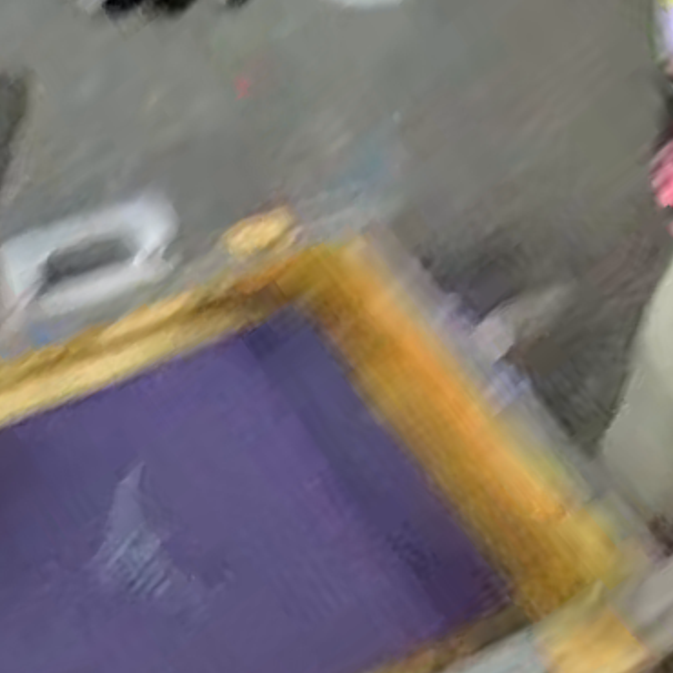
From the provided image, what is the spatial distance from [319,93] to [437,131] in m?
0.289

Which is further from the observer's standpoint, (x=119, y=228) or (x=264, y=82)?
(x=264, y=82)

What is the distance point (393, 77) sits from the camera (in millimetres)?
2276

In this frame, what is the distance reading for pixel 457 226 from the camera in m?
1.905

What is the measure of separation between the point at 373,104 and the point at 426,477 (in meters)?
1.578

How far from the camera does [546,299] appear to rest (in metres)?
0.779

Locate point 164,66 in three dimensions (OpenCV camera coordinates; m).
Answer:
(-0.320, -0.501, 2.167)

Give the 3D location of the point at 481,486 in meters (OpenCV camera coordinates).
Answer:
(0.085, 0.090, 0.707)

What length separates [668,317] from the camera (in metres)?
0.810

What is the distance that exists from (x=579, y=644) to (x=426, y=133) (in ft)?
4.836

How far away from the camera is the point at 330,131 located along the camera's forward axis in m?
2.179

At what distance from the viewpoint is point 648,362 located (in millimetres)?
850

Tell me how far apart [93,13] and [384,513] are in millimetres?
1732

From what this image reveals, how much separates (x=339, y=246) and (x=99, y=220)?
0.556 ft

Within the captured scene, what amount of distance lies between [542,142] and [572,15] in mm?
287

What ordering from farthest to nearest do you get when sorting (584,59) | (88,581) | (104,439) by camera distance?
(584,59)
(104,439)
(88,581)

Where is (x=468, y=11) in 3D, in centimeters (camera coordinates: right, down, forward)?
(24.3, -61.1, 228.8)

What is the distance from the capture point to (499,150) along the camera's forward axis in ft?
6.477

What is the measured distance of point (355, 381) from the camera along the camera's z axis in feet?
2.487

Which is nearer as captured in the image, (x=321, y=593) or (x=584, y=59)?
(x=321, y=593)

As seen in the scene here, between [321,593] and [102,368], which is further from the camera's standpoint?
[102,368]

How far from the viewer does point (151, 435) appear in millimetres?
721

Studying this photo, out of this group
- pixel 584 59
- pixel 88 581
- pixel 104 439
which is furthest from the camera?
pixel 584 59
